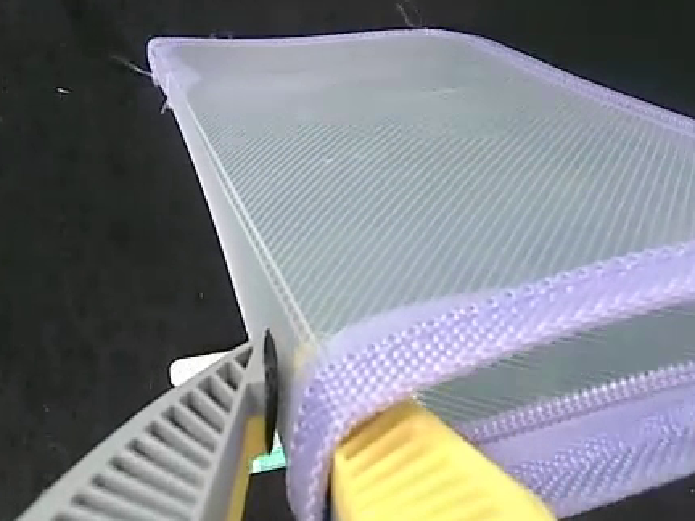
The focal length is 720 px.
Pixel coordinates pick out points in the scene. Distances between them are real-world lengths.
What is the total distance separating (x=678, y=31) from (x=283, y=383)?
270 mm

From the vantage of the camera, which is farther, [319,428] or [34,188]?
[34,188]

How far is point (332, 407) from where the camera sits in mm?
103

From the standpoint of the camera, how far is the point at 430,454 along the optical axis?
0.099m

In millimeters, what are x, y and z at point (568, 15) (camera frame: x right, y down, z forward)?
(93, -103, 301)

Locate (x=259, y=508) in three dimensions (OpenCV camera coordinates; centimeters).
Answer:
(-3.7, 10.5, 31.4)

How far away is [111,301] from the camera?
274 millimetres

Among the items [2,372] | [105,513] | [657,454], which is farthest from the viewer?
[2,372]

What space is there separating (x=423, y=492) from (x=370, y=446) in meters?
0.013

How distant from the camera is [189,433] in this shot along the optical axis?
0.344 feet

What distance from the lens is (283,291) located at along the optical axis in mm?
142

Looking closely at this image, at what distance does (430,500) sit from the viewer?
0.089 meters

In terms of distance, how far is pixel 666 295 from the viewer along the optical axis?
0.115 metres

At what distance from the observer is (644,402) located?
0.143 meters

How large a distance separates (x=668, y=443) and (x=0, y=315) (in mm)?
224

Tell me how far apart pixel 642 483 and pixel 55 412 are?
0.699ft

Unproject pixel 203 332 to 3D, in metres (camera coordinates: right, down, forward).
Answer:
(-0.056, 0.028, 0.287)

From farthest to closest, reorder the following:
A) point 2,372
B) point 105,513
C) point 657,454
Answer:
point 2,372, point 657,454, point 105,513

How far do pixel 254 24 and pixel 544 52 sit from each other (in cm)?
12.0

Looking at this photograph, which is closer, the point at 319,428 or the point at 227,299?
the point at 319,428

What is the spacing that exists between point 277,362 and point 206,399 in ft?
0.068

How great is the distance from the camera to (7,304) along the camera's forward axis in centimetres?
26.5
